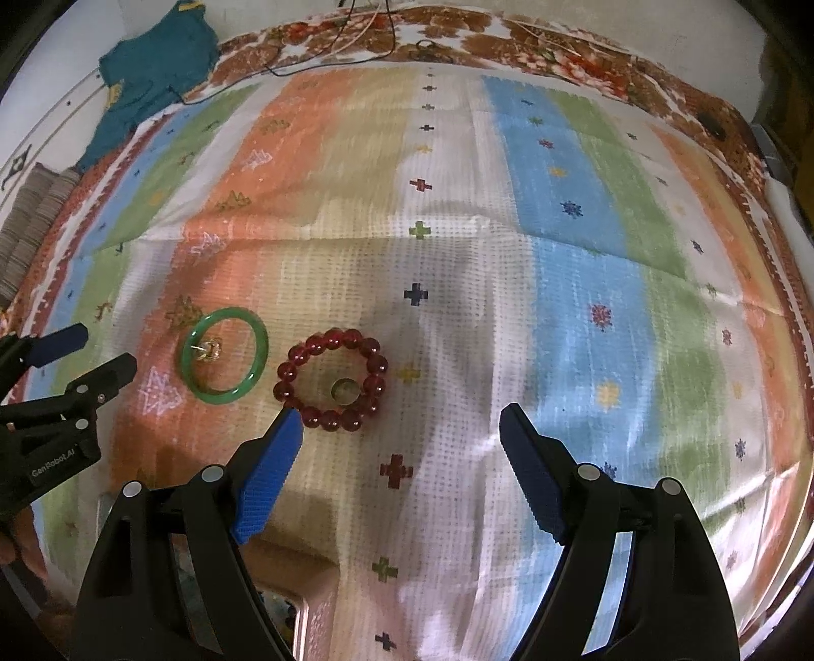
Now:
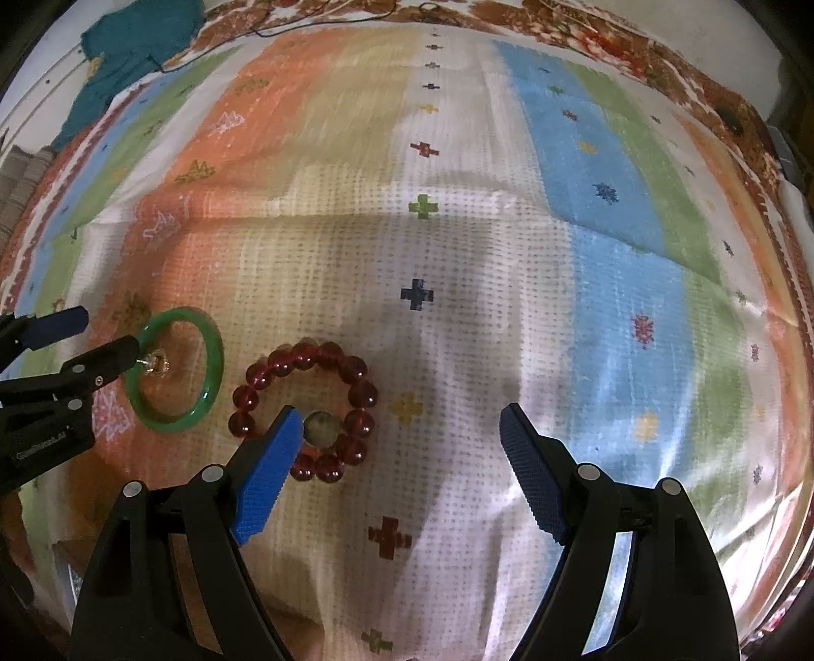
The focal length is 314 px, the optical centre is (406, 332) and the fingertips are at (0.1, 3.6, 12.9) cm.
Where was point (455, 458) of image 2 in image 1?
[445, 408]
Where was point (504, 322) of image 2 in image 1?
[481, 311]
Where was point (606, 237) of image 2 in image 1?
[565, 245]
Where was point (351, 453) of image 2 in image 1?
[368, 407]
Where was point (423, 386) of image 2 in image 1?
[421, 358]
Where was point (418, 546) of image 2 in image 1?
[418, 476]
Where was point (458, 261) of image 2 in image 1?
[445, 269]
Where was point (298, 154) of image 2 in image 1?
[322, 189]
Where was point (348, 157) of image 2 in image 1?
[362, 192]
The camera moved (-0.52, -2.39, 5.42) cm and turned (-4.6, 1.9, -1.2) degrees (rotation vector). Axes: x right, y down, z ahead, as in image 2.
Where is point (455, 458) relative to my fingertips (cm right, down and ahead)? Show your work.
In image 1: (445, 408)
Lens distortion: too large to triangulate
Estimated depth ≈ 12.9 cm
Right of the camera ≈ 2.2 cm
Down from the camera ≈ 5.5 cm
Offset = (right, down, depth) − fingertips = (2.2, 5.5, 12.9) − (0.1, 3.6, 12.9) = (2.1, 1.9, 0.0) cm
Between the fingers? no
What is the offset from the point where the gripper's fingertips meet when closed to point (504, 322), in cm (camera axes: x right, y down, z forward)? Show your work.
In image 1: (481, 311)
Lens distortion: small
With the camera's turn undone = (481, 311) rotated by (4.6, -1.9, 1.2) degrees = (471, 287)
Disparity in y = 287 − 322 = -35 px
Pixels from centre = 287 − 332 = -45 px
Depth = (focal length × move down − pixels from centre × move ahead) ÷ disparity = (314 × (-2.39) − (-45) × 5.42) ÷ (-35) = (-750.46 − (-243.9)) ÷ (-35) = -506.56 ÷ (-35) = 14.5 cm
Right of the camera ≈ 4.7 cm
Down from the camera ≈ -0.5 cm
Offset = (right, down, depth) − fingertips = (4.7, -0.5, 14.5) − (0.1, 3.6, 12.9) = (4.6, -4.1, 1.6) cm
Between the fingers? no
